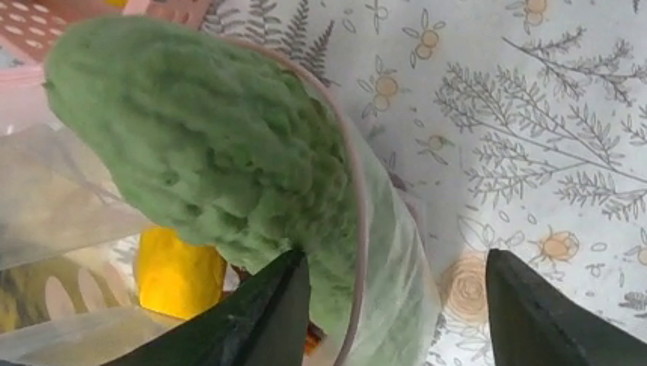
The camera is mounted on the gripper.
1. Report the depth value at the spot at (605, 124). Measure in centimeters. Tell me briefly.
The range from the camera to the spot at (605, 124) is 33.5 cm.
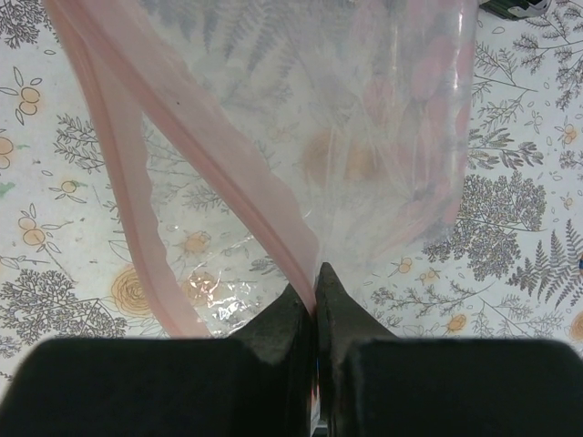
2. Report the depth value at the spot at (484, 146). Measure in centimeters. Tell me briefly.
The range from the camera to the spot at (484, 146) is 32.7 cm.
